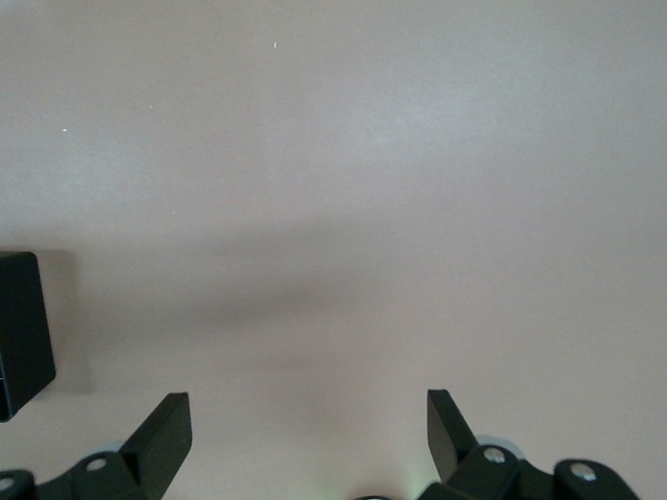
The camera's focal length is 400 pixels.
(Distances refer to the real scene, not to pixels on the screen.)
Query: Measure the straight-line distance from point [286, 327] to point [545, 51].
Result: 21 inches
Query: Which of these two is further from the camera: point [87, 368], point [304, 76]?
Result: point [87, 368]
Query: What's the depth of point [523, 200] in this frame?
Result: 23 inches
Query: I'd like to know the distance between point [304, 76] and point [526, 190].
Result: 14 inches
